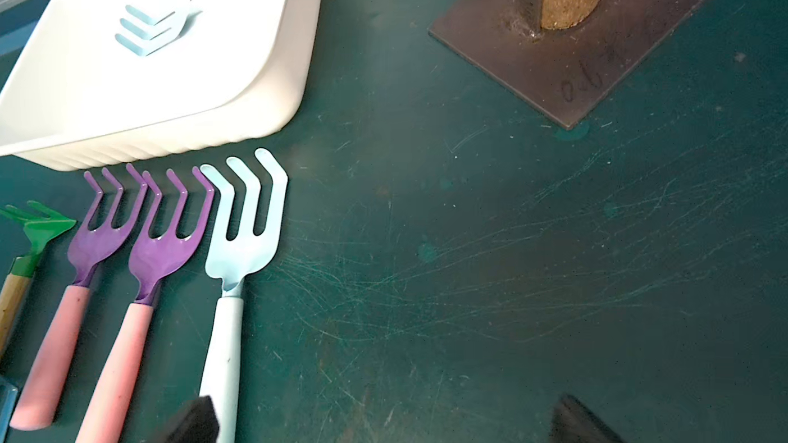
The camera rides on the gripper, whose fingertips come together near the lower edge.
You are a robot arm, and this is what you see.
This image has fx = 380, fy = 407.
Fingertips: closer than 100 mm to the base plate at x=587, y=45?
no

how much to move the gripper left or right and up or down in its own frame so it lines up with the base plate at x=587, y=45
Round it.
right 15 cm; up 7 cm

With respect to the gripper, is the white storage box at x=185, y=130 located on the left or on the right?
left

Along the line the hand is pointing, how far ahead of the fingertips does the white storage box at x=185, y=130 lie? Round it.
24 cm

